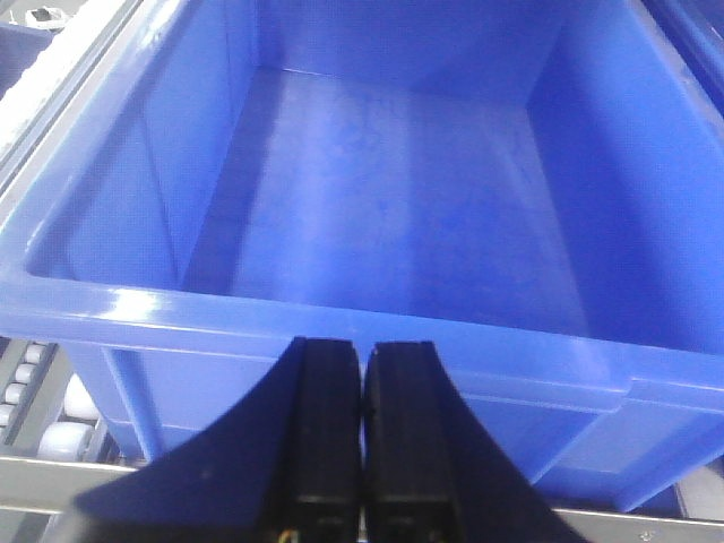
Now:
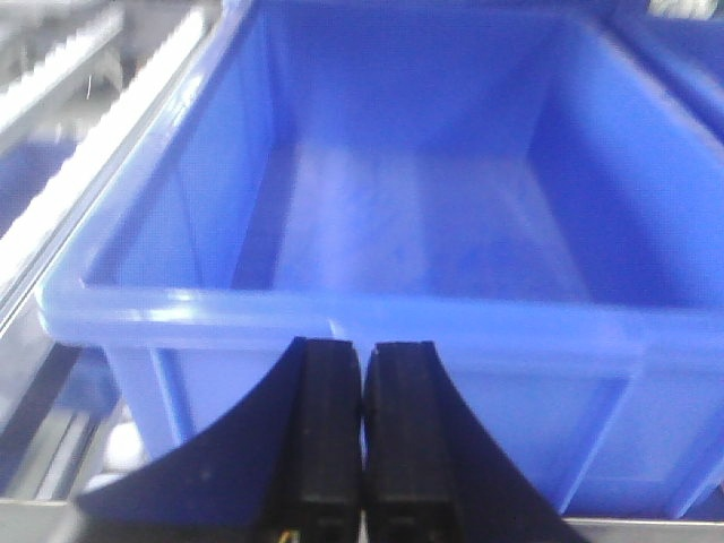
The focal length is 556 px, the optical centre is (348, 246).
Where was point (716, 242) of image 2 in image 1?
[712, 247]
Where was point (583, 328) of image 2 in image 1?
[567, 362]
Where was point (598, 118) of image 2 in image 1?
[609, 81]
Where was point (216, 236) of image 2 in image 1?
[187, 181]
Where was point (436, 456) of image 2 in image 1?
on the gripper
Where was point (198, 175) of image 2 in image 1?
[167, 119]
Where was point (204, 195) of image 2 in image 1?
[174, 139]
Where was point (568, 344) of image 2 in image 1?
[550, 379]
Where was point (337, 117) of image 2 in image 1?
[329, 42]
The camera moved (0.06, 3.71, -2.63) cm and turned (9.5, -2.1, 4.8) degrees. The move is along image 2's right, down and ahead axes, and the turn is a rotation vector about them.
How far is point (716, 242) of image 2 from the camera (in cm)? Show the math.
Match in image 1: (712, 247)
Lens distortion: small
Corrected for the turn = (712, 247) rotated by (-9.5, 2.1, -4.8) degrees = (748, 308)
Parallax in y = 308 - 242 = 66 px
Pixels from centre = 308 - 246 = 62 px
Depth = (focal length × move down - pixels from centre × move ahead) / parallax = (556 × 3.71 - 62 × (-2.63)) / 66 = (2062.76 - (-163.06)) / 66 = 2225.82 / 66 = 33.7 cm
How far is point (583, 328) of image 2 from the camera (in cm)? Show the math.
Match in image 1: (567, 362)
Lens distortion: small
Corrected for the turn = (567, 362) rotated by (-9.5, 2.1, -4.8) degrees = (616, 444)
Parallax in y = 444 - 328 = 116 px
Pixels from centre = 444 - 246 = 198 px
Depth = (focal length × move down - pixels from centre × move ahead) / parallax = (556 × 3.71 - 198 × (-2.63)) / 116 = (2062.76 - (-520.74)) / 116 = 2583.5 / 116 = 22.3 cm
